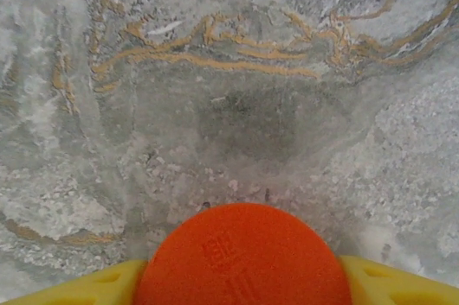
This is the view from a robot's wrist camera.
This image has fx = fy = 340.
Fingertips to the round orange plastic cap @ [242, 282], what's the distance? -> 0.5 inches
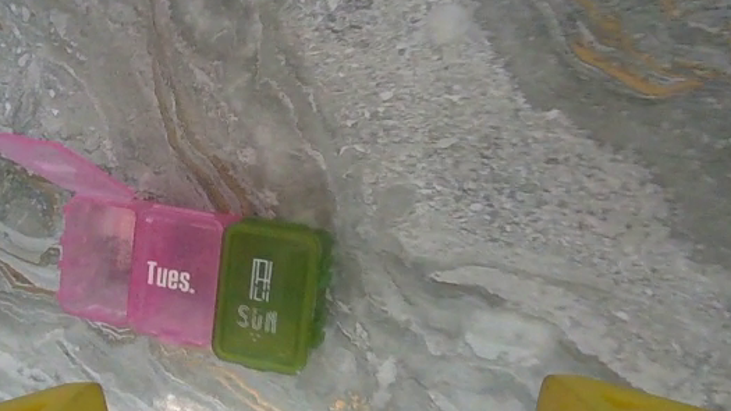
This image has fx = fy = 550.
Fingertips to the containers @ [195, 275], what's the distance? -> 3.0 inches
